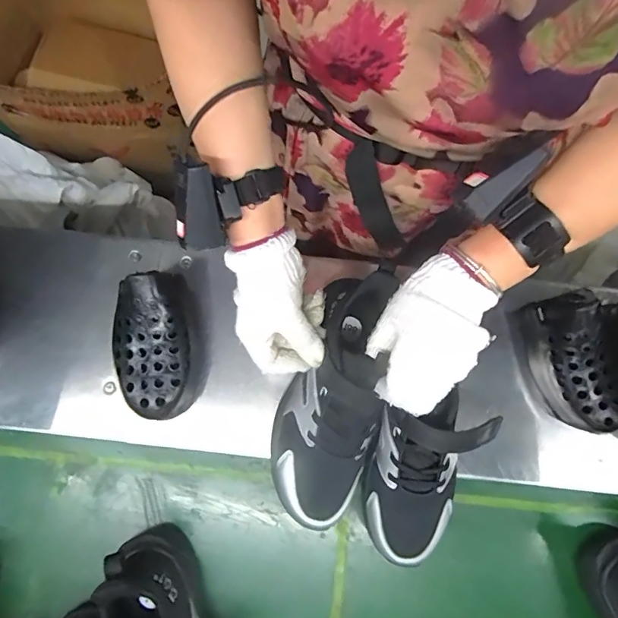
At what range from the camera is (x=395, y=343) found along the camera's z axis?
1.239 ft

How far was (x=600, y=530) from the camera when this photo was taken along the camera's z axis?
1.701ft

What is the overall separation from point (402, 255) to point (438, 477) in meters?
0.270

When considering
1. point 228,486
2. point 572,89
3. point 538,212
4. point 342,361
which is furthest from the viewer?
point 228,486

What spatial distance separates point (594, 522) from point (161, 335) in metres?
0.524

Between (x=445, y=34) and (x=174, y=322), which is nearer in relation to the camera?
(x=445, y=34)

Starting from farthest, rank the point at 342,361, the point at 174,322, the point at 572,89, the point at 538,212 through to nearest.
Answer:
the point at 174,322 → the point at 342,361 → the point at 538,212 → the point at 572,89

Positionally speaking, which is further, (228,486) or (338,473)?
(228,486)

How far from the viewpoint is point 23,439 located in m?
0.523

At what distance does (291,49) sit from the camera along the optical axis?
0.946ft

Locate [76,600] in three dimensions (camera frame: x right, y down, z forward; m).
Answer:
(-0.250, 0.313, 0.499)

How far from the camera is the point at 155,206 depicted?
1.034 metres

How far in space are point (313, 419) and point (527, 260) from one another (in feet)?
0.765

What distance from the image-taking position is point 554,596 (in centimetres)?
51.7

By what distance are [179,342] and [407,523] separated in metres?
0.286

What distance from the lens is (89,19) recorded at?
3.653 ft

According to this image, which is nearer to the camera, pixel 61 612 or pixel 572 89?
pixel 572 89

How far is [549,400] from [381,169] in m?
0.331

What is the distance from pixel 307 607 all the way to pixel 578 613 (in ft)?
0.975

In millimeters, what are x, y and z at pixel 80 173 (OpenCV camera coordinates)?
(-432, -256, 877)

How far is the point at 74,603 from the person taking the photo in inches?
19.61

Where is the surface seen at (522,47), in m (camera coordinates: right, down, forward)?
(0.108, -0.132, 0.235)

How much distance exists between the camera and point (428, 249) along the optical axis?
0.575 metres
